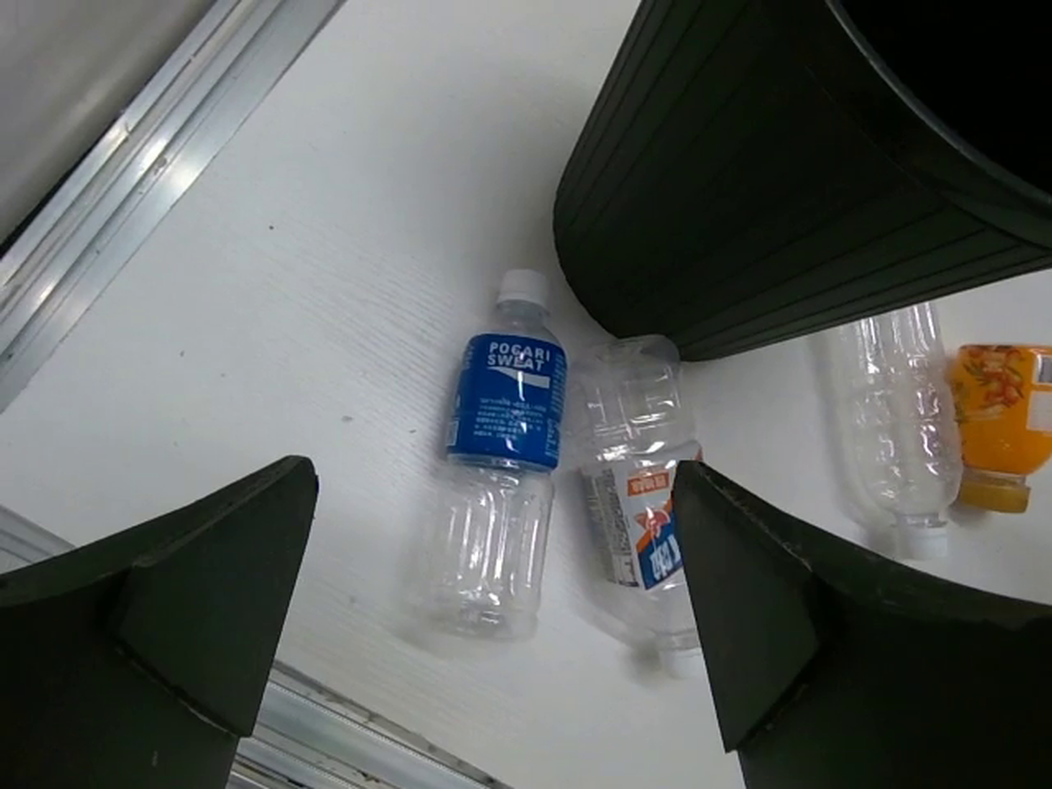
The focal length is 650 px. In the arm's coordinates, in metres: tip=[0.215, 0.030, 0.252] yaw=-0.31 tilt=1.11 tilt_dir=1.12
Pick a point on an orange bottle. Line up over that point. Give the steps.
Orange bottle: at (1003, 382)
Where the gripper would land: (396, 508)
Gap right in the picture ≈ 0.401 m
Gap up in the picture ≈ 0.088 m
Picture right, in the arm's axes = (cos(yaw), sin(yaw)) = (cos(-0.31), sin(-0.31)) = (0.952, -0.305)
Picture up, in the arm's axes = (-sin(yaw), cos(yaw)) = (0.305, 0.952)
Move = gap right · picture right + gap up · picture up = 0.401 · (0.952, -0.305) + 0.088 · (0.305, 0.952) = (0.409, -0.039) m
Target = tip + move = (0.215, 0.030) + (0.409, -0.039) = (0.624, -0.009) m
Distance to move = √(0.409² + (-0.039)²) = 0.411 m
Lined up to begin with (within 0.02 m)? 0.411 ≥ 0.02, so no
